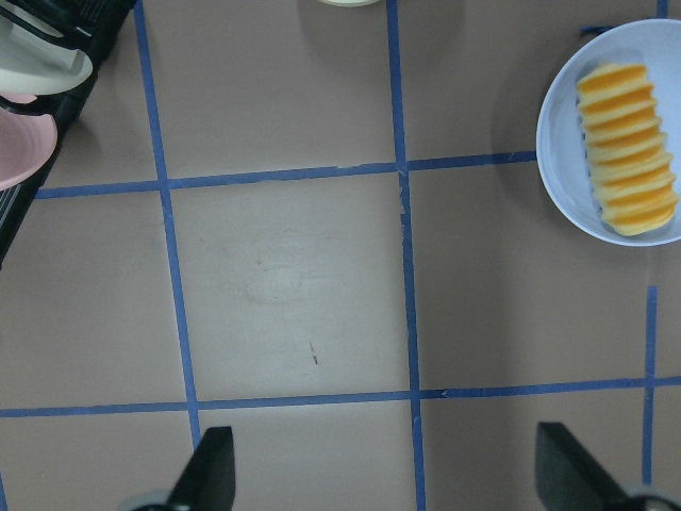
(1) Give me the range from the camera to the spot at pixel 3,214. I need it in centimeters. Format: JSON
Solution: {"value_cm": 48.3}
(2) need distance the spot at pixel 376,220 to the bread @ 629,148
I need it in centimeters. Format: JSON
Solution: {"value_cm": 23.2}
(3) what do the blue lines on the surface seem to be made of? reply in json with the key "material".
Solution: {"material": "tape"}
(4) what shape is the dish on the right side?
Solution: round
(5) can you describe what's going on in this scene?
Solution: a tiled surface marked with a grid of blue lines is seen from above, with dark gripper fingers at the bottom edge. a ridged yellow and orange item sits in a white dish at the upper right. at the upper left there's a black rack holding a white item and a pink one.
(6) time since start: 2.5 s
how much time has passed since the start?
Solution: 2.5 seconds have passed since the start.
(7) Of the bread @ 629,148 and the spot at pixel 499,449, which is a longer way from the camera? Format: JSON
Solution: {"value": "spot at pixel 499,449"}
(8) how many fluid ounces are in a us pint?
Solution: there are 16 us fluid ounces in a us pint.
